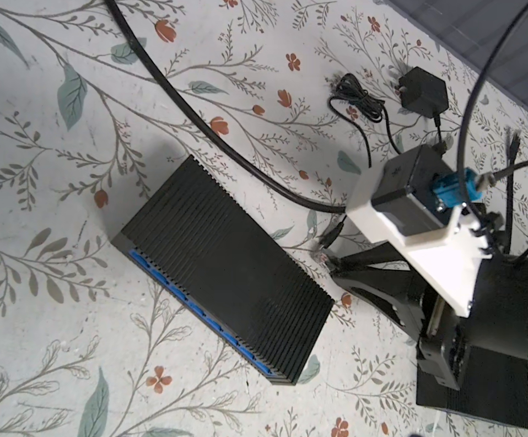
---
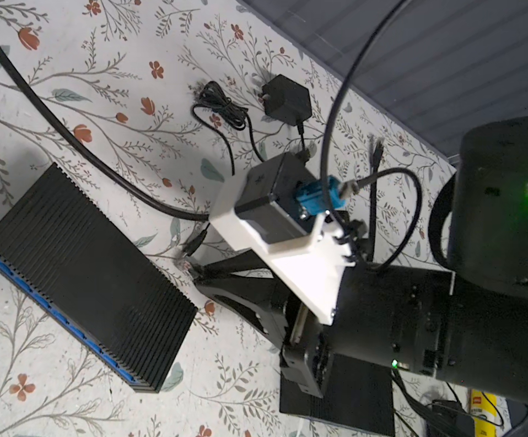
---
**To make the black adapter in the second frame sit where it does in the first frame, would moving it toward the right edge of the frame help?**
yes

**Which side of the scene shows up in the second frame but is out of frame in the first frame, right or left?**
right

